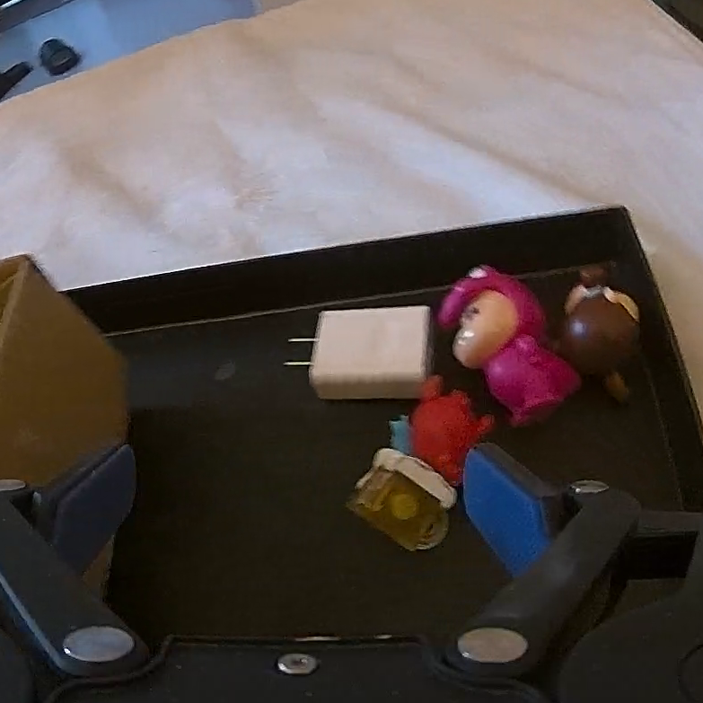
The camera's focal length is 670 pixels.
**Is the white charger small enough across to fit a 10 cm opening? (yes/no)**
yes

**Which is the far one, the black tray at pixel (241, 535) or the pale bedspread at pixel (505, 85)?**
Of the pair the black tray at pixel (241, 535) and the pale bedspread, the one farther out is the pale bedspread.

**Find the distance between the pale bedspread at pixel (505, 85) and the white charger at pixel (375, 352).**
The segment joining the pale bedspread at pixel (505, 85) and the white charger at pixel (375, 352) has a length of 23.9 cm.

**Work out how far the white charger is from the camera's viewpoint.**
The photo places the white charger at a depth of 26.0 cm.

